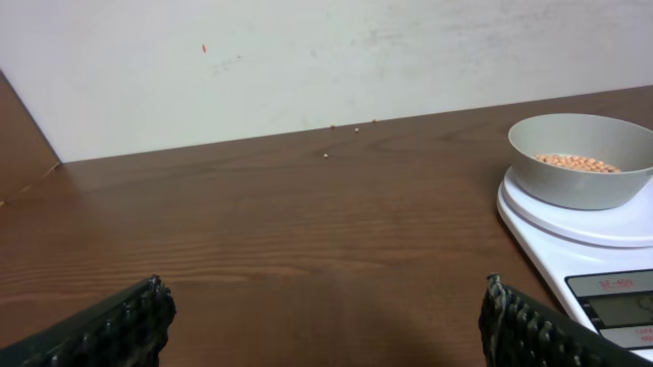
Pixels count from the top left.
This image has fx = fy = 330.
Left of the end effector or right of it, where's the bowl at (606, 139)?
right
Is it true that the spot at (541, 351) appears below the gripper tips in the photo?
yes
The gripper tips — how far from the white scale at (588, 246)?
27.4 centimeters
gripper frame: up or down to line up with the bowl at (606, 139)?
down
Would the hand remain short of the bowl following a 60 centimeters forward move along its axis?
no
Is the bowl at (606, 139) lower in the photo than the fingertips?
no
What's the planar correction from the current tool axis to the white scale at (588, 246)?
right 21.2 centimeters and down 9.2 centimeters
